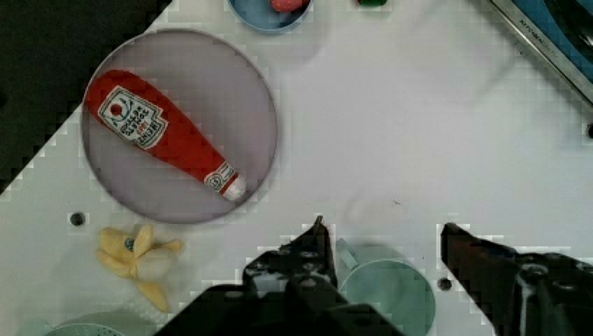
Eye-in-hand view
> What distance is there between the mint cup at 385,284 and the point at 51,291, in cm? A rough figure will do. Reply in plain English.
It comes to 44 centimeters.
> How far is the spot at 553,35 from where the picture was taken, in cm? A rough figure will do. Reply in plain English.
55 centimeters from the camera.
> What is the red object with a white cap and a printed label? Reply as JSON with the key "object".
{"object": "ketchup bottle"}
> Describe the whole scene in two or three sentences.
A white tabletop is seen from above, with a red ketchup bottle lying on a round grey plate and a small yellow soft toy below it. Mint-green dishware sits along the bottom edge near the black gripper fingers, and a blue bowl holding something red is at the top. Part of a blue item with a metallic edge shows in the upper right corner.
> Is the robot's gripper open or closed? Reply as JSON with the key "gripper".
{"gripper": "open"}
